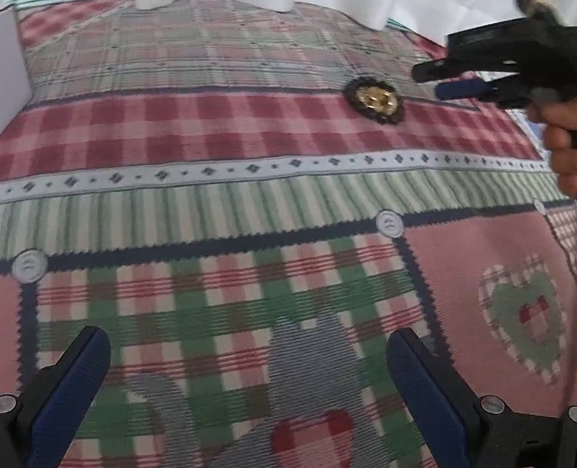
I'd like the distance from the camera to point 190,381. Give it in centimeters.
The depth is 16.1cm.
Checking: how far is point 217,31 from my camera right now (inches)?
It's about 14.2in away.
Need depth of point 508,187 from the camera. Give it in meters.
I'd estimate 0.336m.
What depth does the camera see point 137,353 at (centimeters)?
16.1cm or so.
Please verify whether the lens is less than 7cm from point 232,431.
Nope.
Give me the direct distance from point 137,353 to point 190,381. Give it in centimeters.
Roughly 3.2cm.
